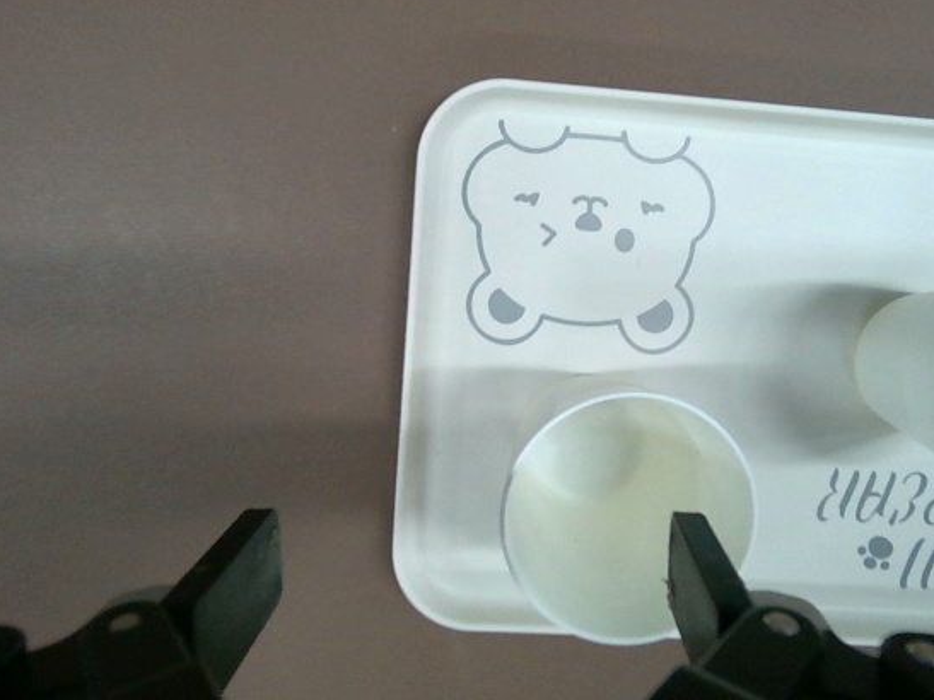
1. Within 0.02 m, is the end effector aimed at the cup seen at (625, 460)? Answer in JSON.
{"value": false}
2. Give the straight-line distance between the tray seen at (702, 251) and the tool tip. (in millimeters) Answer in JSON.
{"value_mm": 161}
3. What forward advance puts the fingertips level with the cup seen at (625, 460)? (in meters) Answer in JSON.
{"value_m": 0.110}
